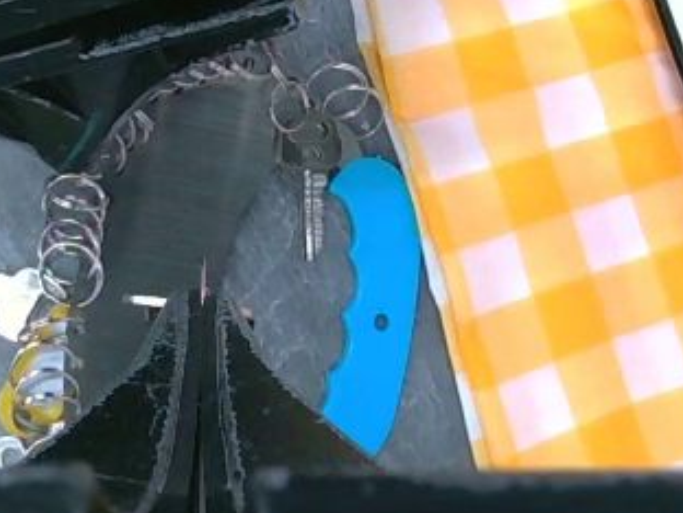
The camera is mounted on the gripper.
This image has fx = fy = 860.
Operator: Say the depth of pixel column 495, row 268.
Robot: 32.8 centimetres
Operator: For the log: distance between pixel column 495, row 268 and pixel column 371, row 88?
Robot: 8.1 centimetres
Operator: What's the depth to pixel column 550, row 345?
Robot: 33.3 centimetres
